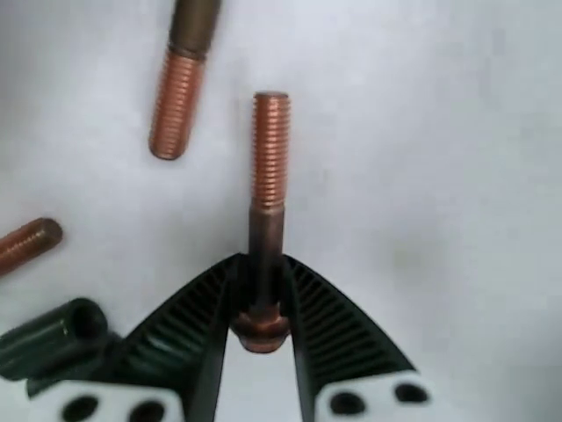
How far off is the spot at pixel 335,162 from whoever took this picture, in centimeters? About 11.5 cm from the camera.
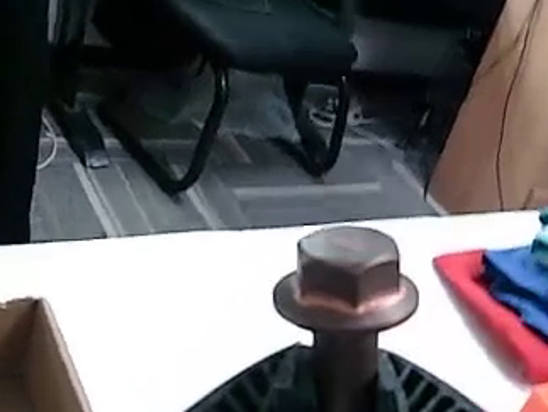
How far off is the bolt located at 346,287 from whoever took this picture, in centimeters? About 10.9 cm from the camera.
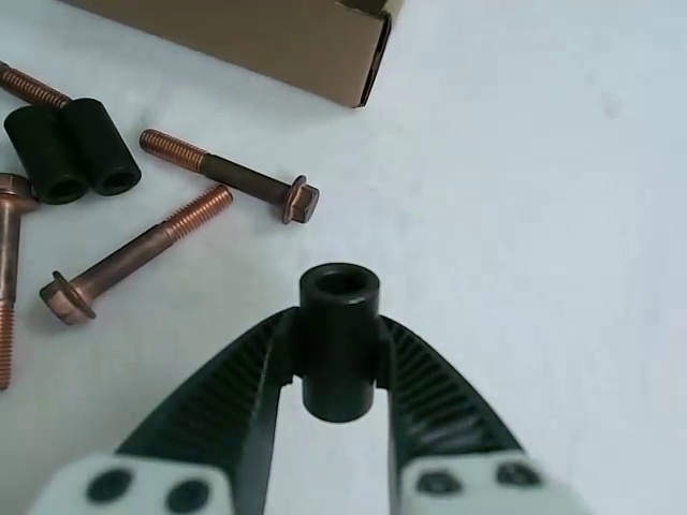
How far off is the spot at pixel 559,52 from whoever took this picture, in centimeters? About 25.5 cm from the camera.
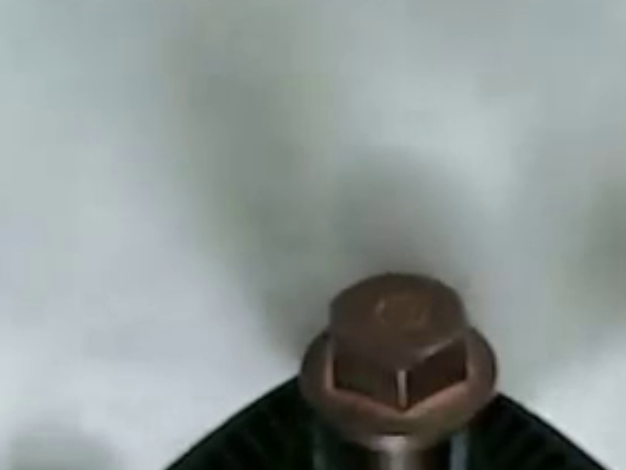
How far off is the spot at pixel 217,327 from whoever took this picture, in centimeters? About 12.4 cm from the camera.
